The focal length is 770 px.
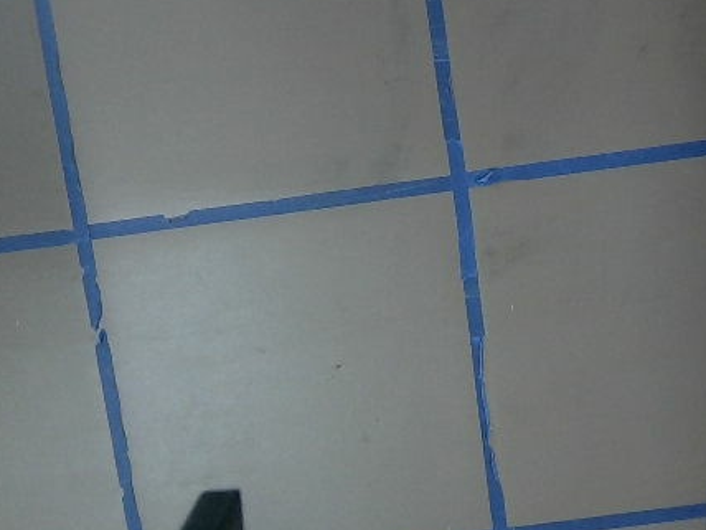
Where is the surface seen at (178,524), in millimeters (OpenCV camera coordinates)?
(-116, 173, 531)

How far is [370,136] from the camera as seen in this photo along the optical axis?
47.9 centimetres

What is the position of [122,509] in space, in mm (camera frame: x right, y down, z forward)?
(-153, 163, 533)

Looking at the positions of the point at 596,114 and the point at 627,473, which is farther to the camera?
the point at 627,473

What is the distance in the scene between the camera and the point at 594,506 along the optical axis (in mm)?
506

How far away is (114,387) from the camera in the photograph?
1.704 feet

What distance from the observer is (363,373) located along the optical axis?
0.505 meters

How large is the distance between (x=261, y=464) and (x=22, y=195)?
0.762 ft

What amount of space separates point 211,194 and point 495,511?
27.9cm

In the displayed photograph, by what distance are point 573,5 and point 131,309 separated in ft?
1.115

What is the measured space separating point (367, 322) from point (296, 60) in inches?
6.78

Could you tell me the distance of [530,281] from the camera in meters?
0.486

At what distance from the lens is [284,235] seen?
494 mm

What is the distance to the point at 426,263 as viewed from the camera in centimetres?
48.9

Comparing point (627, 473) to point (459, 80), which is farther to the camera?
point (627, 473)

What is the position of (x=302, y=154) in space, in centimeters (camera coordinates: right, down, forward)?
(-3.2, -7.0, 48.4)

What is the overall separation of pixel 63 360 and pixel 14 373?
0.034 metres

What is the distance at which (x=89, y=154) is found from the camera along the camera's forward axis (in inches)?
19.51

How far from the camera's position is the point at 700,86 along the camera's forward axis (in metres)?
0.457

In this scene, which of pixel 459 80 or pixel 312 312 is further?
pixel 312 312

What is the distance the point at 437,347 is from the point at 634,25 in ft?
0.777
